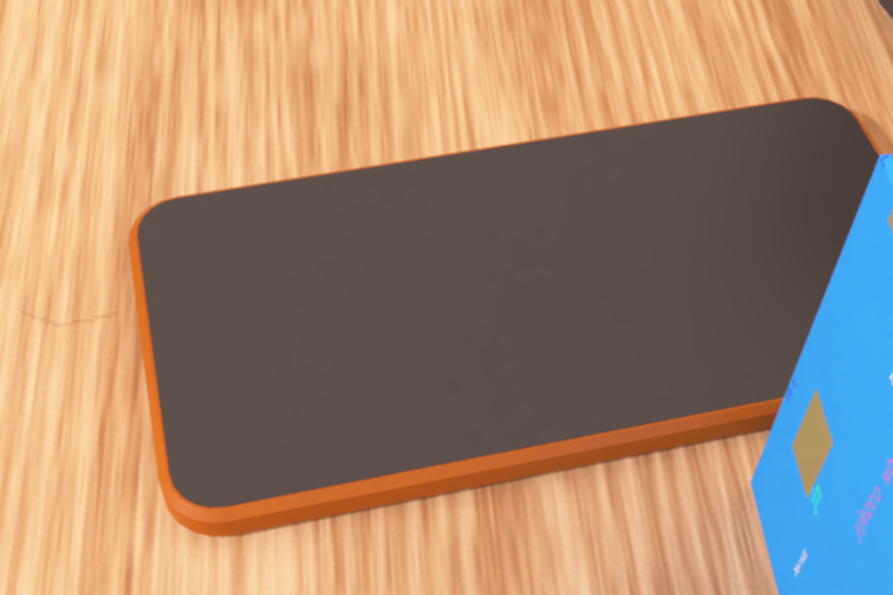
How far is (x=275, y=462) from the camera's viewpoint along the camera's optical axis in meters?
0.235

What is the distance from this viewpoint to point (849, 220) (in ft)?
0.892

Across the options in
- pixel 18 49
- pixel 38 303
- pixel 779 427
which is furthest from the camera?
pixel 18 49

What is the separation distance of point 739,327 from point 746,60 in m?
0.085

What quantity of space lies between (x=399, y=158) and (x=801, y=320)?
0.299ft

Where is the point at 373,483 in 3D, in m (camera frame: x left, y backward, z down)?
(0.013, -0.233, 0.032)

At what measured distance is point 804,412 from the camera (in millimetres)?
212

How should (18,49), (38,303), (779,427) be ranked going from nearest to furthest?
(779,427), (38,303), (18,49)

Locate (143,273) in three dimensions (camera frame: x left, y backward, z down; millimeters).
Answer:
(58, -259, -5)

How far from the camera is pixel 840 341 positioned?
194 millimetres

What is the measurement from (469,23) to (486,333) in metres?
0.097

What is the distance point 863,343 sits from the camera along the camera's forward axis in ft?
0.608

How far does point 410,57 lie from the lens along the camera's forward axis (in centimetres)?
31.1

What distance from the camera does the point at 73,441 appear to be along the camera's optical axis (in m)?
0.246

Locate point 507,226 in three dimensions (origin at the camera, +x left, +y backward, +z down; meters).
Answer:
(-0.012, -0.269, -0.014)

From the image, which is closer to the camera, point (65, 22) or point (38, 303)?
point (38, 303)

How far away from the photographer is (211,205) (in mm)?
270

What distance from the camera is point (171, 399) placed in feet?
0.794

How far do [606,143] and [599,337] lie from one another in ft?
0.166

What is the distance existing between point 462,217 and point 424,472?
2.32 inches

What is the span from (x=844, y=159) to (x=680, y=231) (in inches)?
1.64

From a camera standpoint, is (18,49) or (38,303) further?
(18,49)
